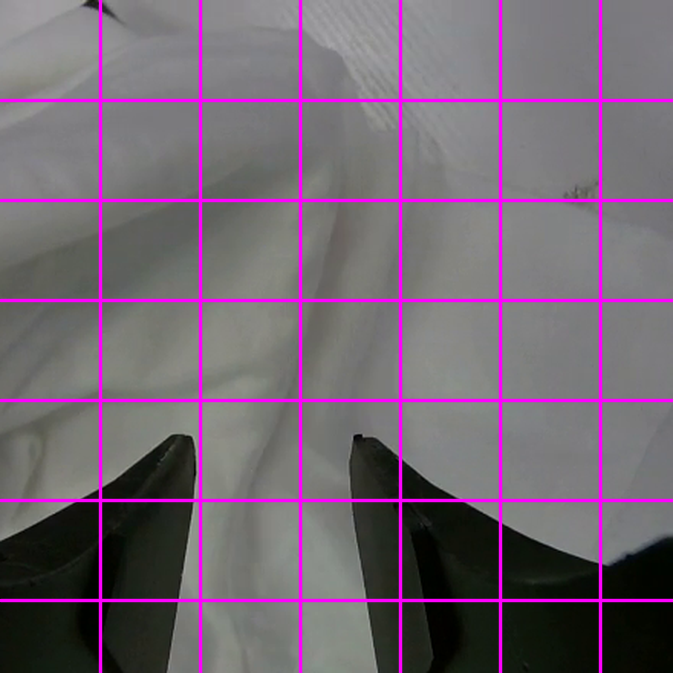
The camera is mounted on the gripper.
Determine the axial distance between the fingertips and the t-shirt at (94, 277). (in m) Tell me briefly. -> 0.055 m or so.
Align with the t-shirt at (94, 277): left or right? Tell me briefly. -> Left.
